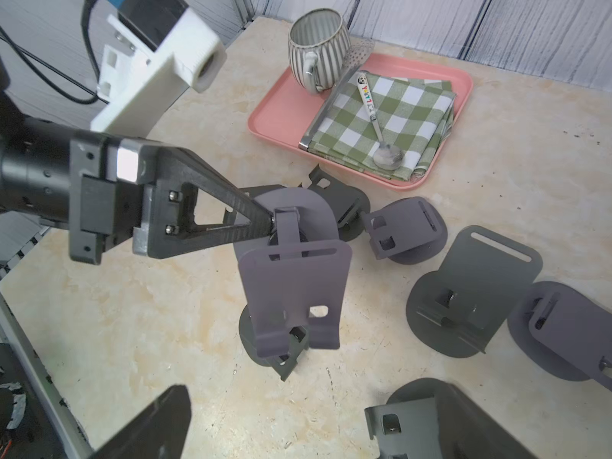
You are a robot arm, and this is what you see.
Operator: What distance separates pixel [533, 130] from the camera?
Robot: That's 0.332 m.
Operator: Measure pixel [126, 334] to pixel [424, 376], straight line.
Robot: I'd say 0.368 m.
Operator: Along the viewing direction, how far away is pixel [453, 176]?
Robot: It's about 0.330 m away.
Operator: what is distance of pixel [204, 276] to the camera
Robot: Estimated at 0.353 m.
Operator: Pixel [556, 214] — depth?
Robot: It's roughly 0.282 m from the lens.
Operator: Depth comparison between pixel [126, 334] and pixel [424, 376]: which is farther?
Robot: Pixel [126, 334], it's more distant.
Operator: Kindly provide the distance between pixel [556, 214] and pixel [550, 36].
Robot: It comes to 0.249 m.
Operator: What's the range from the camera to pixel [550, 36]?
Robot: The depth is 0.357 m.
